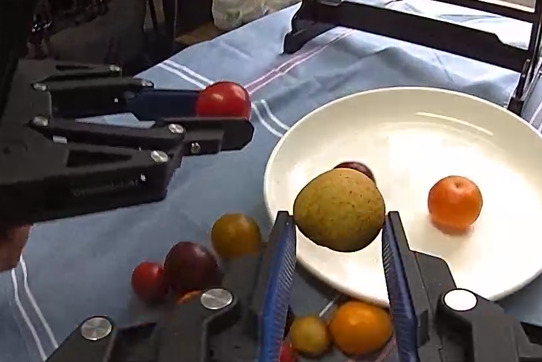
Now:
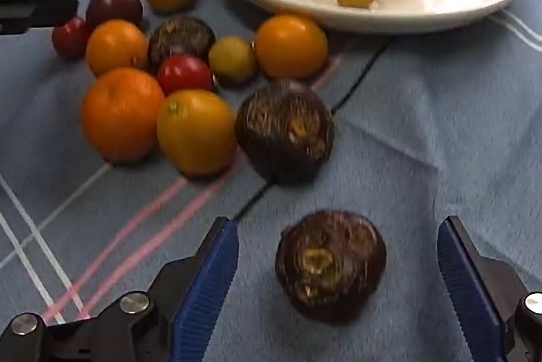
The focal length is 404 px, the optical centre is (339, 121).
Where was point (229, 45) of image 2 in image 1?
[309, 329]
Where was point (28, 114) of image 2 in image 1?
hidden
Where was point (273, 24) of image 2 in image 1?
[345, 312]
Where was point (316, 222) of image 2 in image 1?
out of view
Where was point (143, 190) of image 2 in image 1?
out of view
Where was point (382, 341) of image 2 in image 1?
out of view
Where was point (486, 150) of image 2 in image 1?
out of view
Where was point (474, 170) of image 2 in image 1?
out of view
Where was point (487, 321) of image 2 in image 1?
on the gripper
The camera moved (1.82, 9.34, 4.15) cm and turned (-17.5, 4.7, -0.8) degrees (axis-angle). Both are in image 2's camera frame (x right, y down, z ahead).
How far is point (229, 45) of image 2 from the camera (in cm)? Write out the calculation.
Match in image 1: (309, 329)
Lens distortion: too large to triangulate
Depth ≈ 20.5 cm
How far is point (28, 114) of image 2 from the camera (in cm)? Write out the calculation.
Match in image 1: hidden, so can't triangulate
Depth ≈ 19.4 cm
